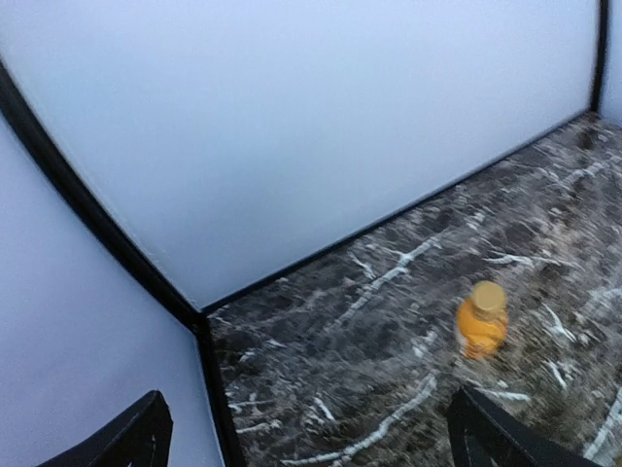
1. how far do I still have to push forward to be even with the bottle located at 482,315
19.6 cm
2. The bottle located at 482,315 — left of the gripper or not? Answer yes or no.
no
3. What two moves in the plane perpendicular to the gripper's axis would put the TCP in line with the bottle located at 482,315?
right by 19.2 cm, then down by 12.4 cm
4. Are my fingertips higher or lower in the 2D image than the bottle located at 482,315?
lower
